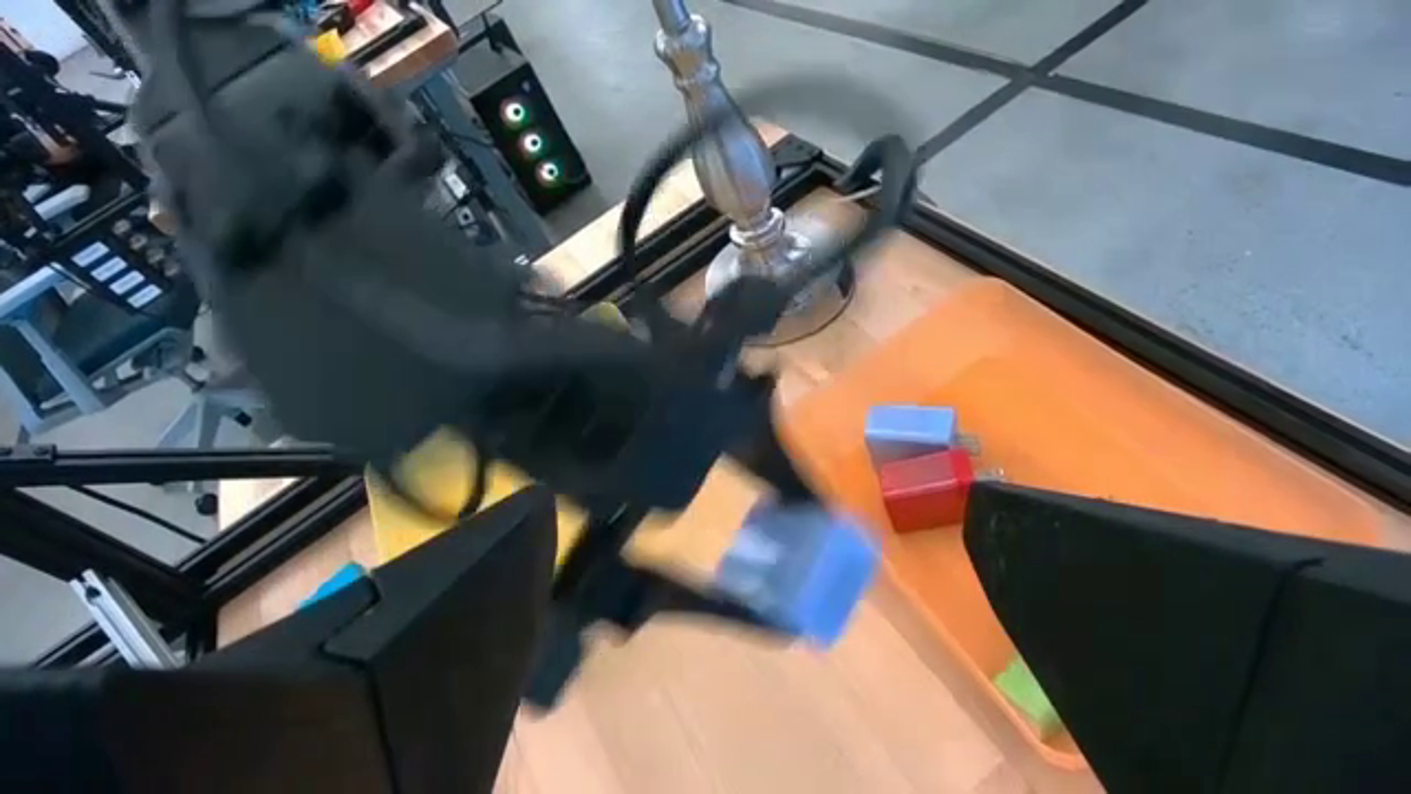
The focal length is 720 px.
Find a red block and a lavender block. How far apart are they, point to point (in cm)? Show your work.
Red block: at (927, 486), depth ≈ 42.8 cm
Lavender block: at (909, 431), depth ≈ 45.5 cm
Gap across the image ≈ 3.2 cm
Depth gap = 45.5 − 42.8 = 2.7 cm
Straight-line distance = √(gap across the image² + depth gap²) = √(3.2² + 2.7²) = 4.2 cm
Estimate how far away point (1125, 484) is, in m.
0.430
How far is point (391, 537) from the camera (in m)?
0.554
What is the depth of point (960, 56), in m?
2.363
